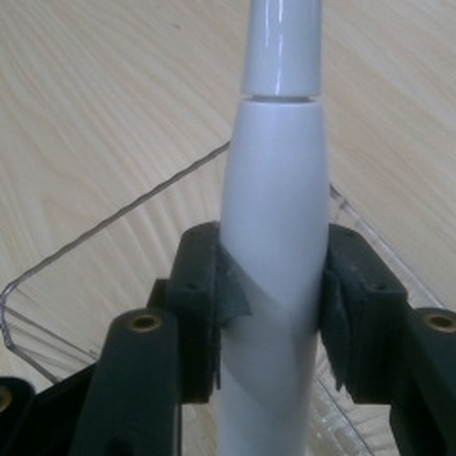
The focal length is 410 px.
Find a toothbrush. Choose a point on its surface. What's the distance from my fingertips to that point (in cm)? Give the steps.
Where the fingertips would meet: at (261, 259), depth ≈ 11.2 cm
Toothbrush: at (272, 232), depth ≈ 8.4 cm
Ahead = object depth - fingertip depth = 8.4 - 11.2 = -2.8 cm
Right of the fingertips ≈ 0.0 cm
Down from the fingertips ≈ -0.8 cm
Straight-line distance = sqrt(ahead^2 + right^2 + down^2) = sqrt((-2.8)^2 + 0.0^2 + (-0.8)^2) = 2.9 cm
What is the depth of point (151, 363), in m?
0.060
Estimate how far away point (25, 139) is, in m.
0.278
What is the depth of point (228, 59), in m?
0.309
